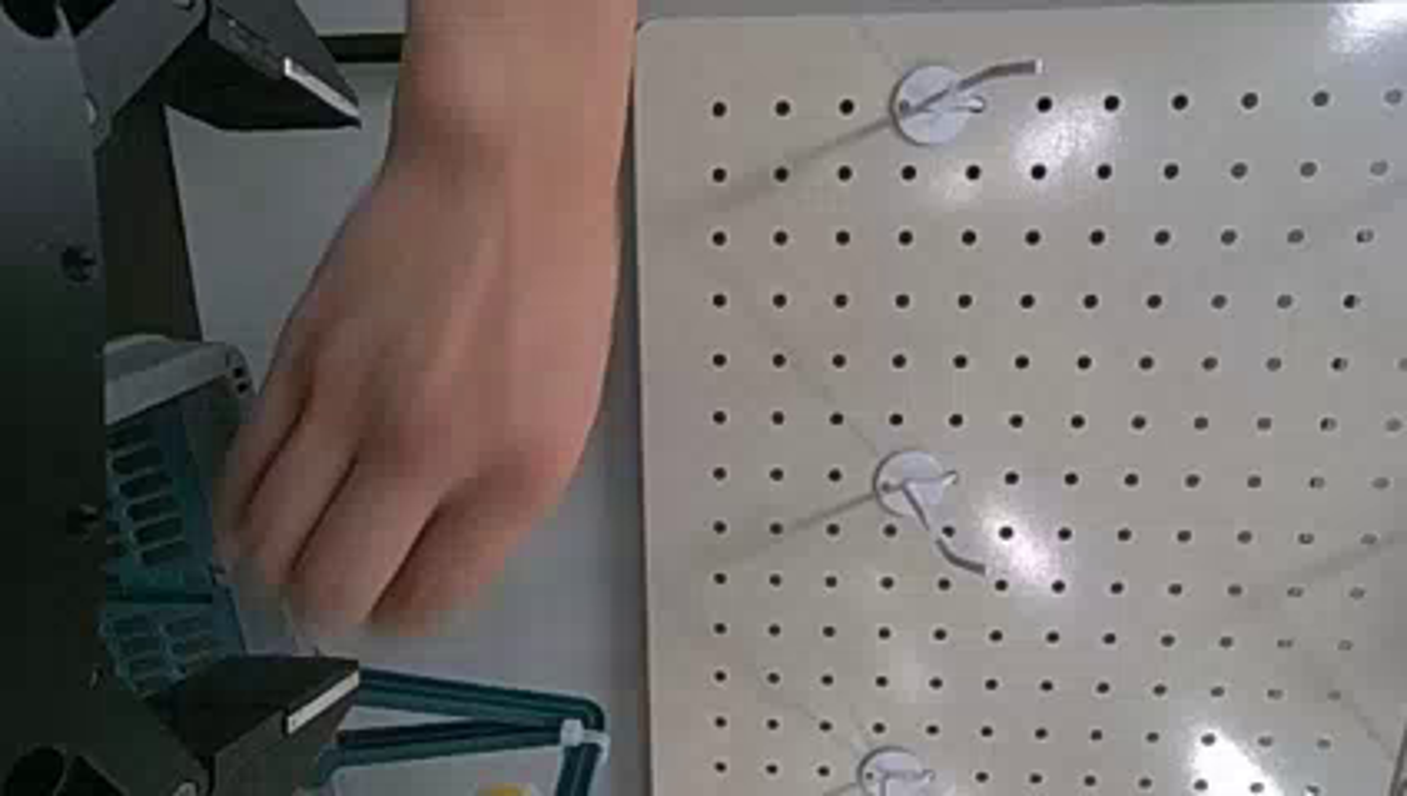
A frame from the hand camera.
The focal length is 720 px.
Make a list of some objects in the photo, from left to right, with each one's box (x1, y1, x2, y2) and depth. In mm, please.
- teal plastic basket: [100, 385, 246, 696]; 257 mm
- white pegboard: [637, 3, 1407, 796]; 345 mm
- white hook: [873, 451, 986, 577]; 356 mm
- white hook: [893, 60, 1042, 146]; 306 mm

